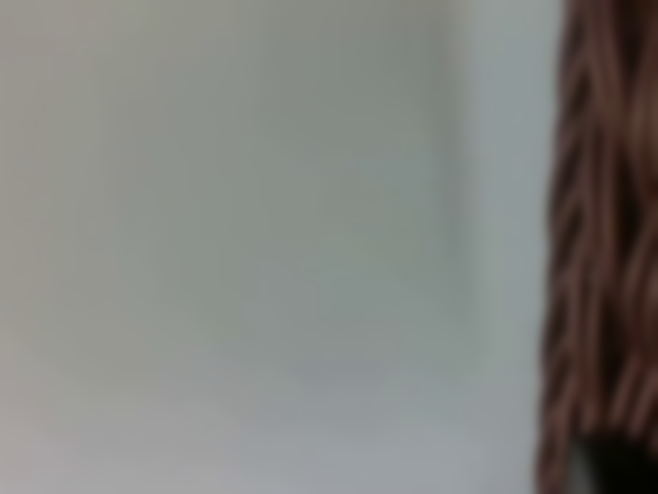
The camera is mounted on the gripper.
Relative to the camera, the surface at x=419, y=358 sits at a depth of thirty-five centimetres.
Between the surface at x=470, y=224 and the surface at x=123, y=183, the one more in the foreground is the surface at x=123, y=183.
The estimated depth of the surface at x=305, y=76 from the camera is thirty-two centimetres.
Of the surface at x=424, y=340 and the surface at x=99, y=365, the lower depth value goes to the surface at x=99, y=365.
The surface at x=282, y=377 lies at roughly thirty-three centimetres from the camera.
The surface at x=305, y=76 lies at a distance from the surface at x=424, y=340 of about thirteen centimetres.
